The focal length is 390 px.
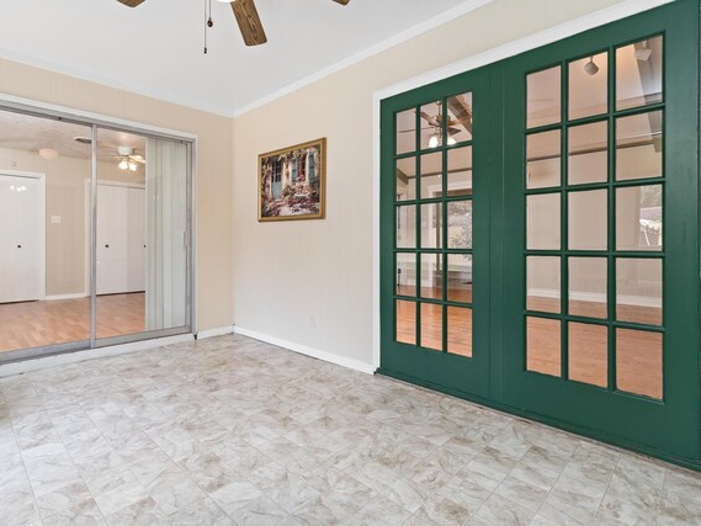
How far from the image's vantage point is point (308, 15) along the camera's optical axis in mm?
2831

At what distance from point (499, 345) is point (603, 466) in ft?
2.71

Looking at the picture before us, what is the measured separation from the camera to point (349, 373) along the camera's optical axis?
135 inches

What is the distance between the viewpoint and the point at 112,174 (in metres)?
4.07

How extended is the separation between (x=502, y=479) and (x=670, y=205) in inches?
63.7

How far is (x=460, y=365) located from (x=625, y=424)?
3.21 ft

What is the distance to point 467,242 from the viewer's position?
9.15ft

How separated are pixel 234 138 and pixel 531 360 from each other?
421 centimetres

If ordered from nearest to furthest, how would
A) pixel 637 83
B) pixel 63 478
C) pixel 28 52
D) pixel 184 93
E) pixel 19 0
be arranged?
pixel 63 478
pixel 637 83
pixel 19 0
pixel 28 52
pixel 184 93

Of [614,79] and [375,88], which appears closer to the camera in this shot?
[614,79]

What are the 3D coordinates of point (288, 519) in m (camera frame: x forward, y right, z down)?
(1.57, -0.25, 1.04)

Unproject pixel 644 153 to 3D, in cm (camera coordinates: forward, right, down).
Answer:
(212, 157, -59)

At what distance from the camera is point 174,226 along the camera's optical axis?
4455mm

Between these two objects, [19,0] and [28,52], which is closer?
[19,0]

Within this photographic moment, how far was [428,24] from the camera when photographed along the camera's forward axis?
2.96 meters

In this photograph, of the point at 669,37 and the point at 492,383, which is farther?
the point at 492,383

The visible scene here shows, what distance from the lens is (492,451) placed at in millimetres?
2131

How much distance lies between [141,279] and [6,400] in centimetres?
175

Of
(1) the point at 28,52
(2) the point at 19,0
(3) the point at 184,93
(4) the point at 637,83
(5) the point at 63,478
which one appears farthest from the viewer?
(3) the point at 184,93

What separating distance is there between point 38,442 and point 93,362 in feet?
5.45

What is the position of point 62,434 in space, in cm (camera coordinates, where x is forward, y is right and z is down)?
(225, -172, 102)

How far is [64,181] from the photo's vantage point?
3.85 meters

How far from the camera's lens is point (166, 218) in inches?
173
